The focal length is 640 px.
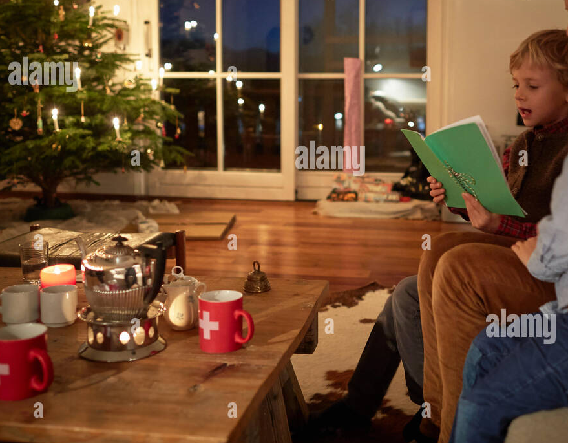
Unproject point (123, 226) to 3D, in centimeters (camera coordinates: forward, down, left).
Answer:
(351, 2, 85)

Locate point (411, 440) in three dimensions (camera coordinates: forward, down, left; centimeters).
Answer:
(124, 42, -25)

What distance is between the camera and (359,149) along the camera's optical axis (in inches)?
175

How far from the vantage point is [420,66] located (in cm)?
428

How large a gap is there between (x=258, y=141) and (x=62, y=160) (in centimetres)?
149

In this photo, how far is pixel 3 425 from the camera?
83 centimetres

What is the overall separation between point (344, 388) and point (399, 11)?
3.29 meters

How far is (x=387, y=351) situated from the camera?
1.37 meters

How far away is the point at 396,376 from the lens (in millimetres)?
1708

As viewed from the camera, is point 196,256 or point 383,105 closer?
point 196,256

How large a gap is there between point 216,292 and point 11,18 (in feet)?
9.24

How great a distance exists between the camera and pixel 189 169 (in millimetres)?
4709

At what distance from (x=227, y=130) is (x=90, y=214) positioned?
1.27 meters

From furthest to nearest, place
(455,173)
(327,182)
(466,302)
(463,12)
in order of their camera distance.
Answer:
(327,182), (463,12), (455,173), (466,302)

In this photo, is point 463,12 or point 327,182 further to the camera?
point 327,182

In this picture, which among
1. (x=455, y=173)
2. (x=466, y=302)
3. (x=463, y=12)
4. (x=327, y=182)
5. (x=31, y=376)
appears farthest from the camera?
(x=327, y=182)

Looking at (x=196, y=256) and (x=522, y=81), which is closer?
(x=522, y=81)

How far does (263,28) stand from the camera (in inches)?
175

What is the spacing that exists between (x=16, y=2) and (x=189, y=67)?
1476 millimetres

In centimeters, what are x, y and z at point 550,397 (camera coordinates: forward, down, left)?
(86, 24, -36)

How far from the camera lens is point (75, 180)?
12.6 feet

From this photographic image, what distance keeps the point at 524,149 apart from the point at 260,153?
330 centimetres

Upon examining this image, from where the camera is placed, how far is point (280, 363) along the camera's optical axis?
988 mm
